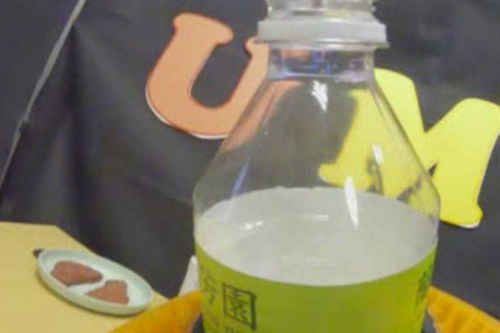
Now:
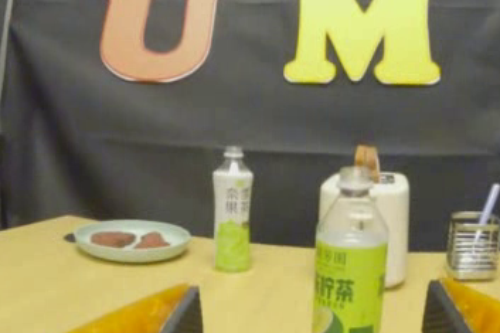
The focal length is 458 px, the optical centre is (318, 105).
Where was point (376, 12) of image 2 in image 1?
[437, 134]
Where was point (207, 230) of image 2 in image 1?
[173, 297]
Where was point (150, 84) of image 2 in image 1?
[182, 133]
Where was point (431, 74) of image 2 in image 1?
[471, 217]
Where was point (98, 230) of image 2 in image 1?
[69, 258]
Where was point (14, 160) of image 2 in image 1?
[30, 154]
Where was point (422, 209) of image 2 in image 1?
out of view
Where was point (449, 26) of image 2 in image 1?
out of view
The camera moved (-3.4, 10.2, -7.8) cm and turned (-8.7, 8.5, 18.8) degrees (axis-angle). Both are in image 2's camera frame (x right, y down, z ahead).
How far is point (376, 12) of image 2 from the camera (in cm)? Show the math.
In image 1: (437, 134)
Lens distortion: too large to triangulate
Estimated depth ≈ 95.0 cm
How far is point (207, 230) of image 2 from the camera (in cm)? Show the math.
In image 1: (173, 297)
Lens distortion: too large to triangulate
Estimated depth ≈ 90.8 cm
